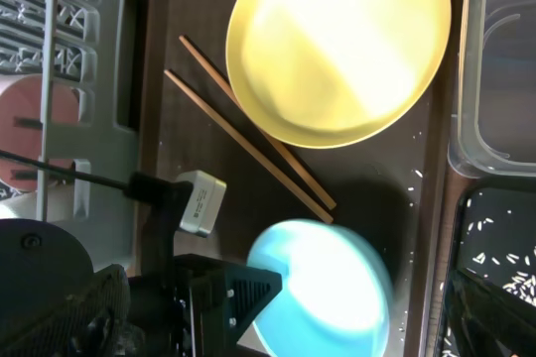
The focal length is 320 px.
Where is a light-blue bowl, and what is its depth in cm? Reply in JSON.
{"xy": [324, 318], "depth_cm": 26.8}
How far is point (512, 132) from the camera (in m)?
0.22
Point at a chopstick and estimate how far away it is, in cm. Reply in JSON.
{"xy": [194, 97], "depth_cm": 33.5}
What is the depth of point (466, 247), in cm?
23.8
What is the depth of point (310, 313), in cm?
27.0
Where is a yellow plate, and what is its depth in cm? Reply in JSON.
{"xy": [333, 59], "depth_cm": 27.7}
